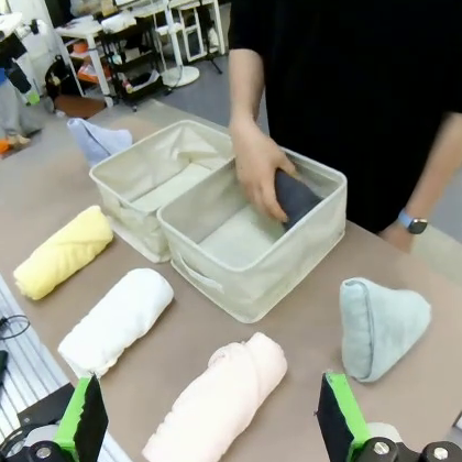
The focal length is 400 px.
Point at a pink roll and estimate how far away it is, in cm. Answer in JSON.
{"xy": [216, 416], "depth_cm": 49.5}
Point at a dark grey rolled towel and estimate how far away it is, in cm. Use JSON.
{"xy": [295, 196], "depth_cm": 68.6}
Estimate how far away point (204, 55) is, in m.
3.530
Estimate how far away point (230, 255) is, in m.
0.759
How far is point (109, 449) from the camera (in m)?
0.690
